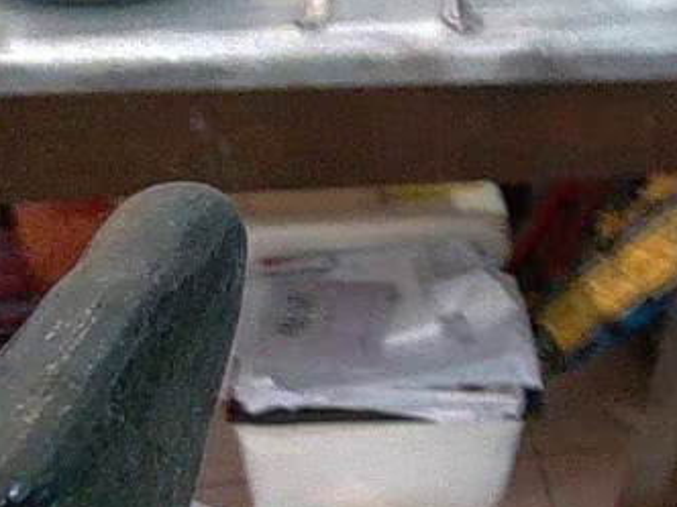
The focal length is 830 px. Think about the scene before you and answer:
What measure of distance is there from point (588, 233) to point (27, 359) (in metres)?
0.98

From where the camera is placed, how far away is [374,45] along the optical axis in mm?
388

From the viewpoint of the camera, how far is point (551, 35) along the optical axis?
0.40m

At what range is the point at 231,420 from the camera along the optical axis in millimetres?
868

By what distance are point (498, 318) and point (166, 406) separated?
855 mm

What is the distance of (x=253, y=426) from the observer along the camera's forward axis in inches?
34.52

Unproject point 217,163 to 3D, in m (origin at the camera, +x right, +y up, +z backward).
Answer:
(-0.062, 0.048, -0.447)

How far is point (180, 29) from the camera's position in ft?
1.33

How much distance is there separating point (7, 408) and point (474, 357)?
0.83 m

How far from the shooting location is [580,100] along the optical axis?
0.42 m

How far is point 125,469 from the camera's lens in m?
0.07

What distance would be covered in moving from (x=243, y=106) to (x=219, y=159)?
3.7 cm

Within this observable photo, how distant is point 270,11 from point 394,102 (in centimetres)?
7.8

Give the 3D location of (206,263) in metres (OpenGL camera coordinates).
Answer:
(-0.013, -0.001, -0.090)

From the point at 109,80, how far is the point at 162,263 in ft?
1.07

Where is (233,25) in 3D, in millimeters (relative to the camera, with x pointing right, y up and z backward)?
(-51, 112, -409)

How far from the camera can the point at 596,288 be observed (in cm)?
97.9

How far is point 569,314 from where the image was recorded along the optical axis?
1037 mm

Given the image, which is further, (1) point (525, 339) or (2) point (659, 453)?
(1) point (525, 339)

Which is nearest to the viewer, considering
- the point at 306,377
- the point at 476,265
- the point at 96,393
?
the point at 96,393

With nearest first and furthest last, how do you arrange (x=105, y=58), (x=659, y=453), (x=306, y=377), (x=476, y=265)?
(x=105, y=58) → (x=659, y=453) → (x=306, y=377) → (x=476, y=265)

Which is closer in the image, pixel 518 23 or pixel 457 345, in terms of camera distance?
pixel 518 23

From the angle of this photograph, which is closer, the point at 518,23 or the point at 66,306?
the point at 66,306
